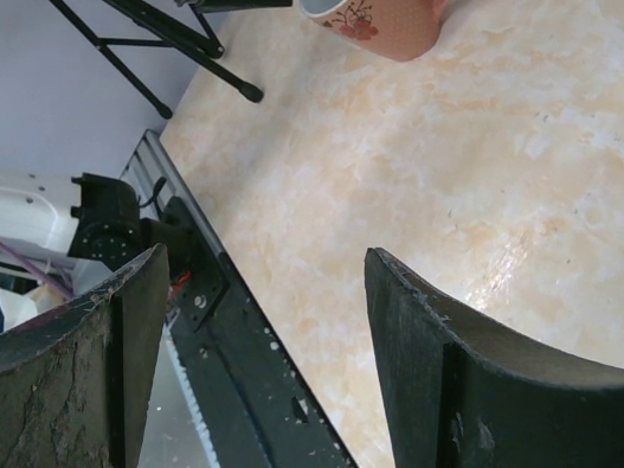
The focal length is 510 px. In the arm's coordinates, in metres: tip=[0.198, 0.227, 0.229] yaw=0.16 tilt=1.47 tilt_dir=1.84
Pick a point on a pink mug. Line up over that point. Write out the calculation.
Pink mug: at (372, 2)
Where the gripper would land: (566, 369)
Offset right in the image: about -0.029 m
Offset up in the image: about 0.245 m
Image right, in the arm's axes = (cos(yaw), sin(yaw)) = (cos(0.16), sin(0.16)) = (0.987, 0.159)
Image up, in the arm's axes = (-sin(yaw), cos(yaw)) = (-0.159, 0.987)
Move = offset right * image right + offset up * image up = -0.029 * (0.987, 0.159) + 0.245 * (-0.159, 0.987) = (-0.068, 0.237) m
New position = tip + move = (0.198, 0.227) + (-0.068, 0.237) = (0.130, 0.464) m
Length of the move = sqrt((-0.068)^2 + 0.237^2) = 0.247 m
Lined up before the move (within 0.02 m)? 0.247 >= 0.02, so no
